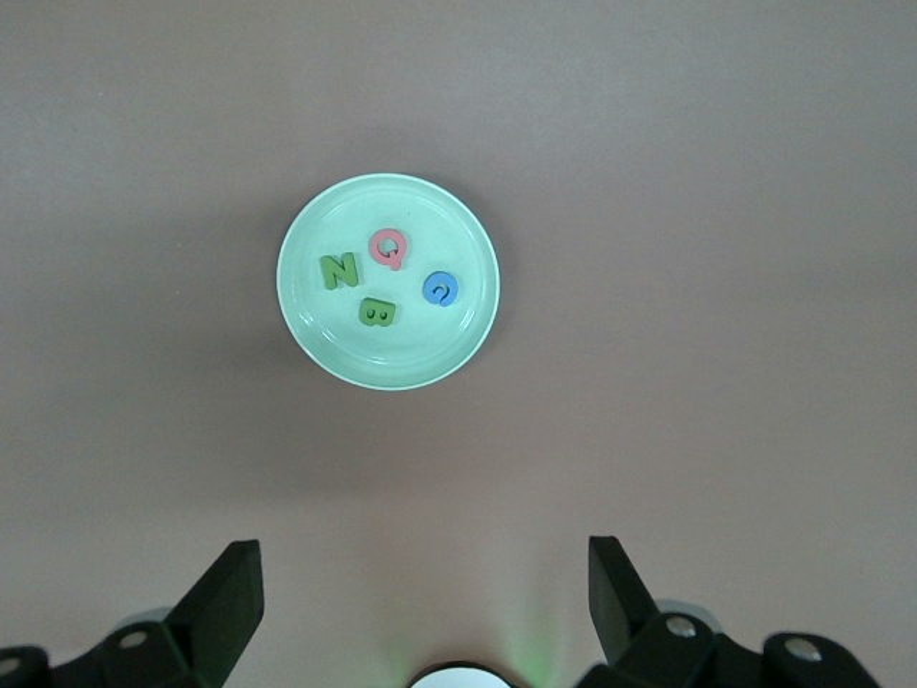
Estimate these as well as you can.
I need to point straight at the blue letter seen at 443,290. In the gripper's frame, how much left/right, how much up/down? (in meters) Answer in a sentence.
To line the gripper up with the blue letter seen at 443,290 in its own frame, it should move 0.003 meters to the left and 0.070 meters up.
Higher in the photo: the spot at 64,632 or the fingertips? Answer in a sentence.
The fingertips are higher in the photo.
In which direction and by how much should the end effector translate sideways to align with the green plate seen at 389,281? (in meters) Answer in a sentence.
The sideways correction needed to align the end effector with the green plate seen at 389,281 is 0.053 meters to the left.
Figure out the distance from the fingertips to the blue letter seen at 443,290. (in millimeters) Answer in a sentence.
The straight-line distance between the gripper tips and the blue letter seen at 443,290 is 370 millimeters.
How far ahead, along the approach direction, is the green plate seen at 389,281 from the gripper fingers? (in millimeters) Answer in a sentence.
The forward distance from the fingertips along the gripper's pointing direction to the green plate seen at 389,281 is 364 millimeters.
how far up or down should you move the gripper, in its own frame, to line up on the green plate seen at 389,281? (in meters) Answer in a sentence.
The up/down move of the end effector in its own frame that lines it up with the green plate seen at 389,281 is 0.078 meters up.
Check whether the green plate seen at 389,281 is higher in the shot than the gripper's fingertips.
Yes.
